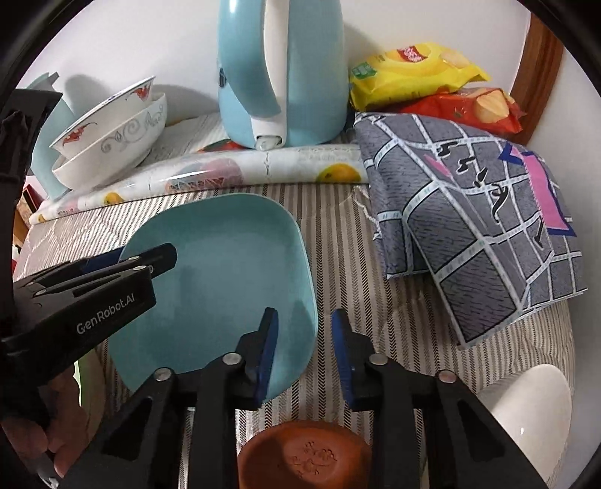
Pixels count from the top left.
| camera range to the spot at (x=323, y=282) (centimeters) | 16 |
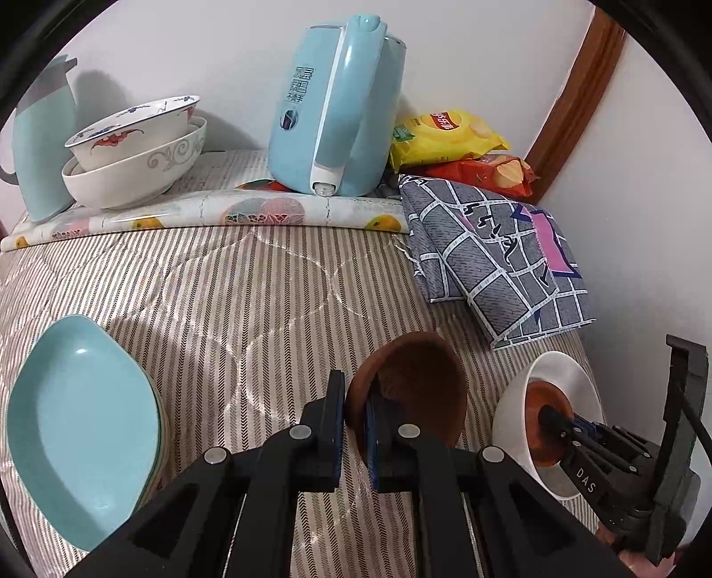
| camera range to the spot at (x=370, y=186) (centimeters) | 30 |
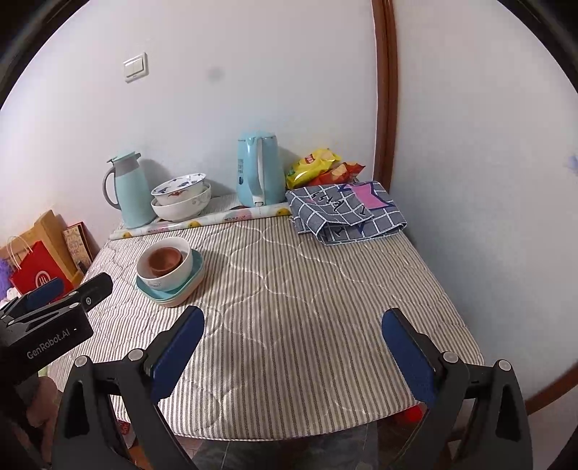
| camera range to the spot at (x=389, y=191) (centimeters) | 77 |
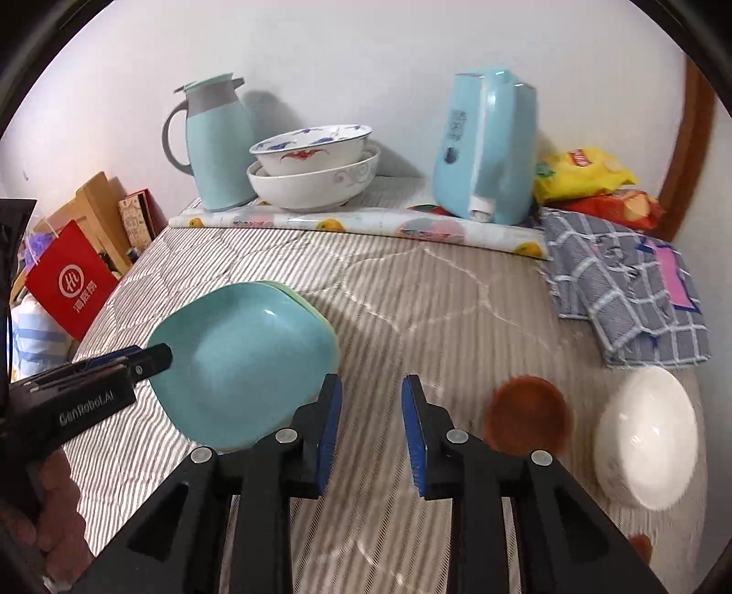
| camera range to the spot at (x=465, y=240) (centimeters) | 31 |
